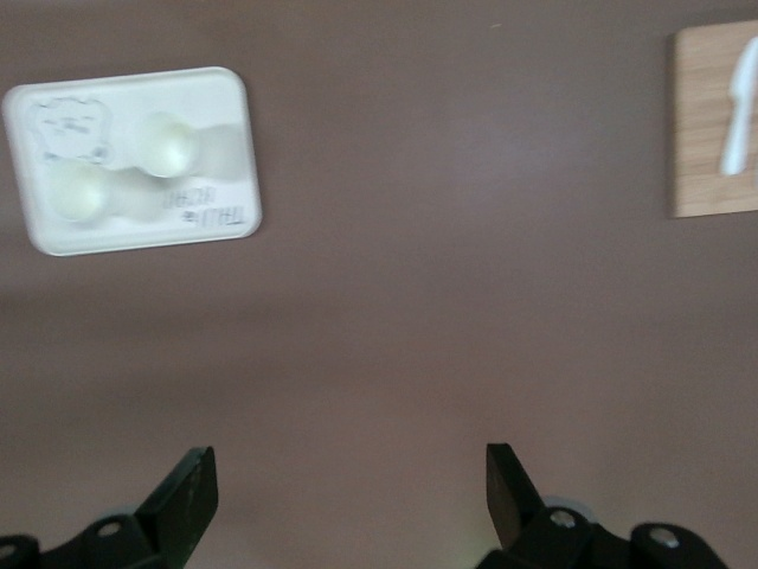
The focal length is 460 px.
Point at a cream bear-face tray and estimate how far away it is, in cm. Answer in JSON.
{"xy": [135, 160], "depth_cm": 61.1}
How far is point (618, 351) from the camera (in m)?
0.66
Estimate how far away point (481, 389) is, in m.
0.66
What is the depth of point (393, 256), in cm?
63.4
